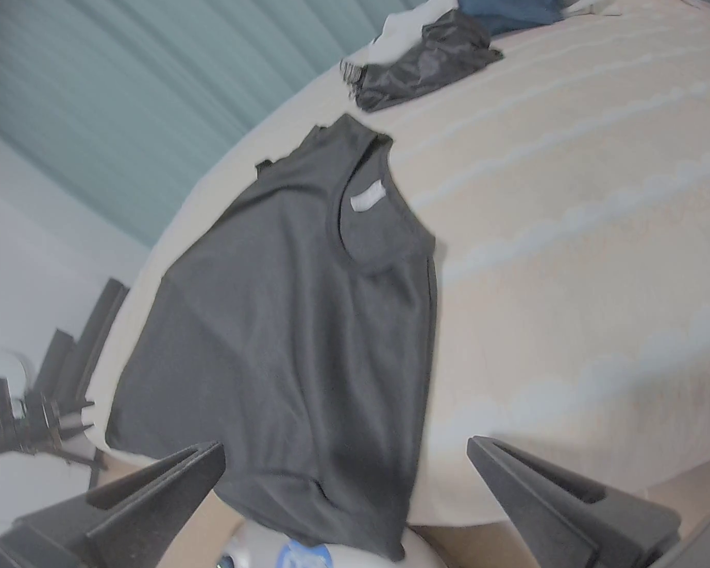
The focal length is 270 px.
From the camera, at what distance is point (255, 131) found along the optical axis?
1.146 meters

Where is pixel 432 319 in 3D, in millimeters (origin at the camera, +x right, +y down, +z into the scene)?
(40, 18, 136)

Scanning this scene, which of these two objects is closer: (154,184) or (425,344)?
(425,344)

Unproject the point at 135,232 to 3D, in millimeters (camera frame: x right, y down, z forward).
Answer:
(-2080, -543, 2073)

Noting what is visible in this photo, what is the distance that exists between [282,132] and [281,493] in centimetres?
79.1

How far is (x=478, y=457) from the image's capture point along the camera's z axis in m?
0.078

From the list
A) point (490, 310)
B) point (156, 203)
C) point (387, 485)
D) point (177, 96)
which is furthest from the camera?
point (156, 203)

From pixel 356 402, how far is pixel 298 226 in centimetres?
19.6

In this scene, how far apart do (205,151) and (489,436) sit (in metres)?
2.132

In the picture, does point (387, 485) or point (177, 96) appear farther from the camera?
point (177, 96)

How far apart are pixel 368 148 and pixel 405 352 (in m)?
0.237

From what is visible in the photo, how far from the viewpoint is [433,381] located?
120mm

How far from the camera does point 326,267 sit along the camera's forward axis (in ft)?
0.679

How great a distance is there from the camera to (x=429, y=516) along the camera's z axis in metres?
0.101

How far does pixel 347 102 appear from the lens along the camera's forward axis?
46.7cm

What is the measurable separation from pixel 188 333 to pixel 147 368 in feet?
0.446

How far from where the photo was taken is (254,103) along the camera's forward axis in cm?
142.0

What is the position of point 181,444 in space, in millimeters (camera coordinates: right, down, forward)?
(-166, 152, 198)

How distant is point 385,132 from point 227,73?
163.0cm

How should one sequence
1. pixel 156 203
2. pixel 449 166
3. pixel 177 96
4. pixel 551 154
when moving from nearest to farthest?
pixel 551 154
pixel 449 166
pixel 177 96
pixel 156 203

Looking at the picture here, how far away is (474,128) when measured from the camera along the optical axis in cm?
20.9

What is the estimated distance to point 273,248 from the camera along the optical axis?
28.0cm

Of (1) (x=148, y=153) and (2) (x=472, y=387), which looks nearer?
(2) (x=472, y=387)
